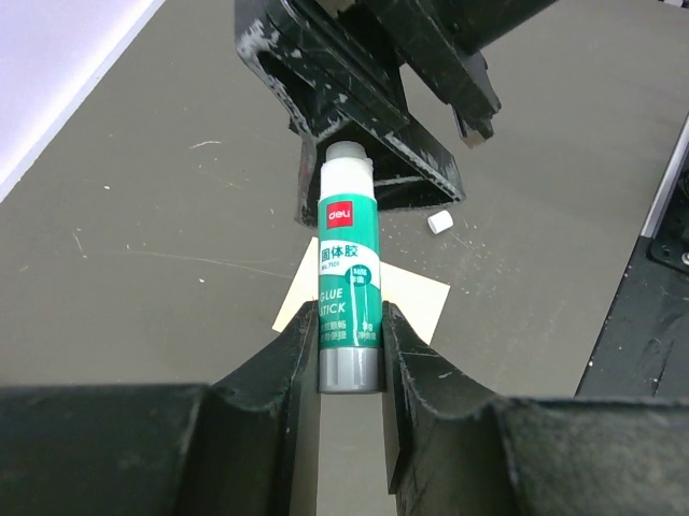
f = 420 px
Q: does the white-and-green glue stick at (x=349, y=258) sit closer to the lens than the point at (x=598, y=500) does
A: no
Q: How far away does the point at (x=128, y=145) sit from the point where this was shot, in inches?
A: 21.5 in
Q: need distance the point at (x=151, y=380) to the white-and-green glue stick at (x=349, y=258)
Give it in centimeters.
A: 40.8 cm
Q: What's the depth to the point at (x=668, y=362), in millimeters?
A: 403 mm
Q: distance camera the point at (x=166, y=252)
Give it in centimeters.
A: 49.5 cm
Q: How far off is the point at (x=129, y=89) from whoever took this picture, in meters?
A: 0.574 m
